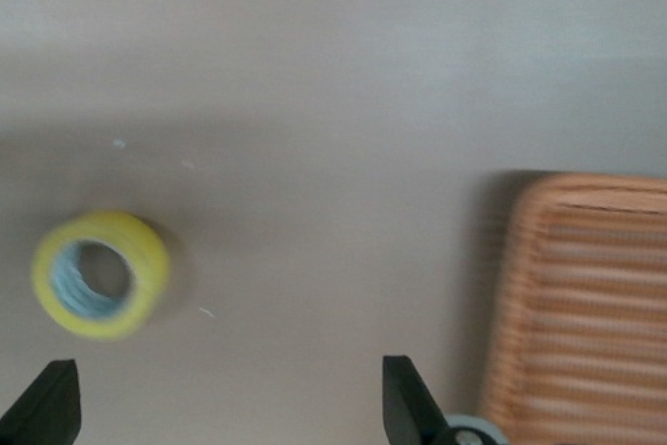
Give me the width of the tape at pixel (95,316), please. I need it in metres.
Around 0.114 metres.
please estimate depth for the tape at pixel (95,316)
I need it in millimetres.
Around 453 millimetres.
